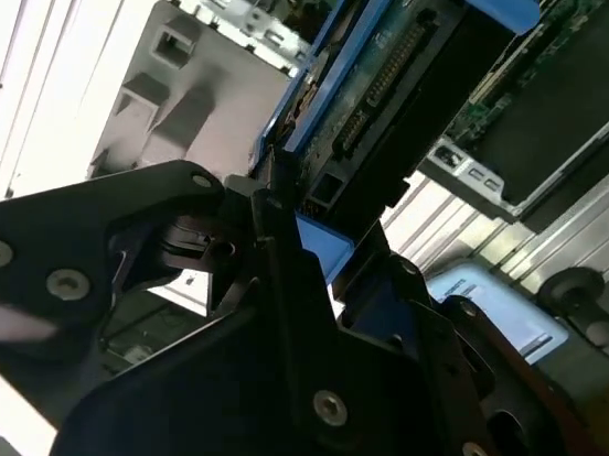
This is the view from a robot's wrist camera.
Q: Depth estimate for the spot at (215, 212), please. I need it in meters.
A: about 0.109 m
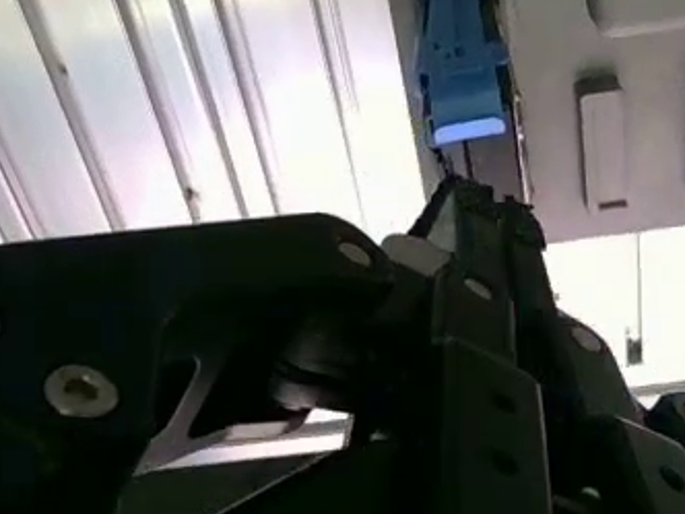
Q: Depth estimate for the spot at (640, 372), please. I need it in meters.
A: about 0.418 m
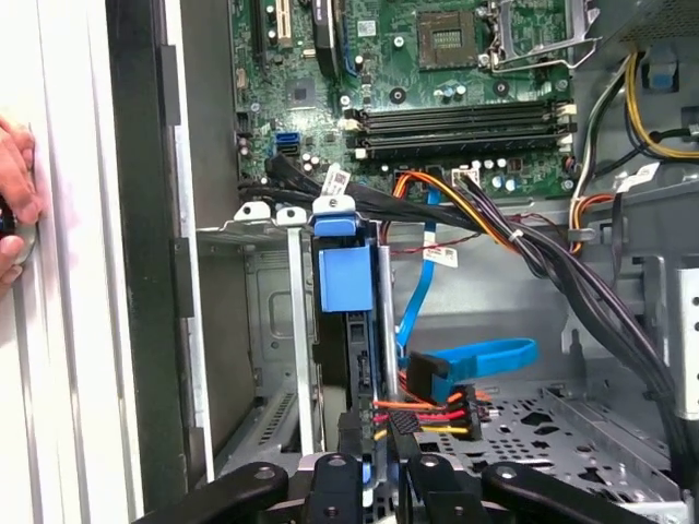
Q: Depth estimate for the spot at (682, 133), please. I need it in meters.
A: about 0.317 m
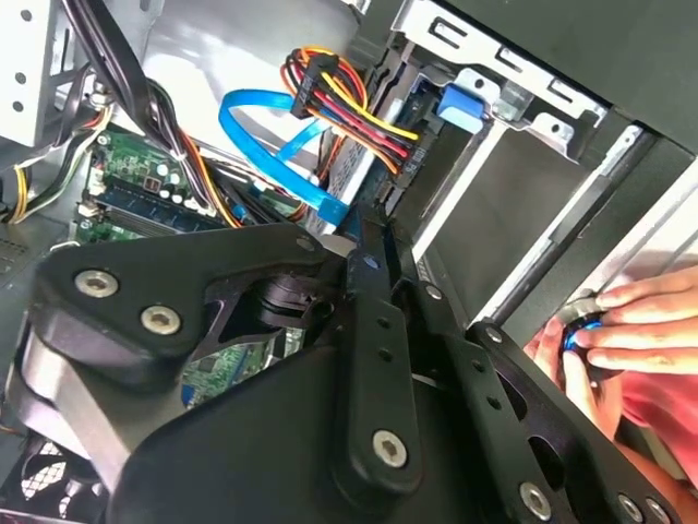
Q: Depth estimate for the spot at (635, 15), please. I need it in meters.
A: about 0.132 m
